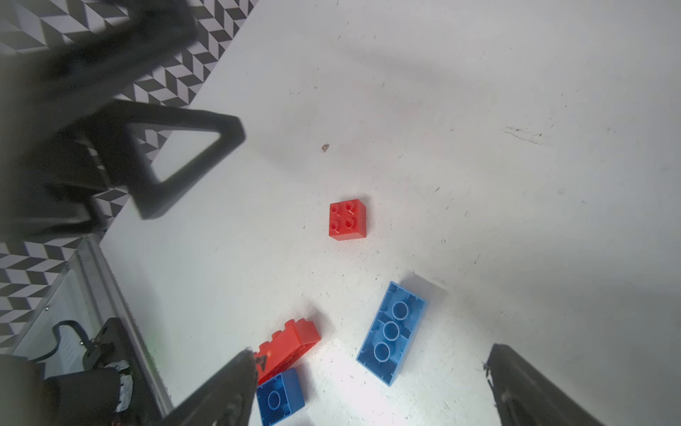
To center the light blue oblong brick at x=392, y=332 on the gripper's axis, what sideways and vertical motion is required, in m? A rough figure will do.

Move the gripper 0.02 m right and 0.07 m down.

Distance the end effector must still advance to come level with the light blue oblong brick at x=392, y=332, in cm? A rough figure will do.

Approximately 7 cm.

